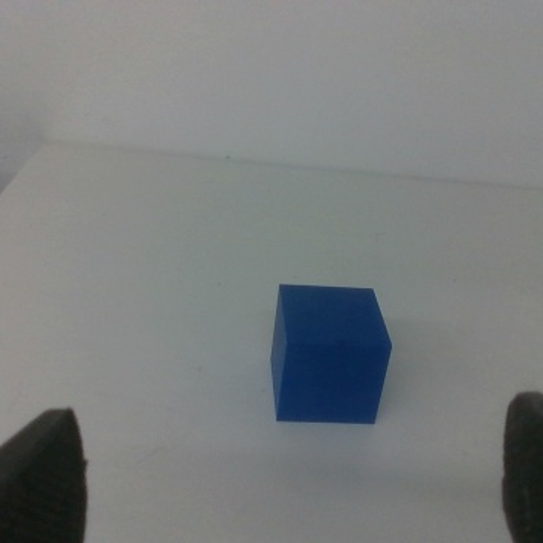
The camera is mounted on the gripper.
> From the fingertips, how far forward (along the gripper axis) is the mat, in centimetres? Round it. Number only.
no mat in this image
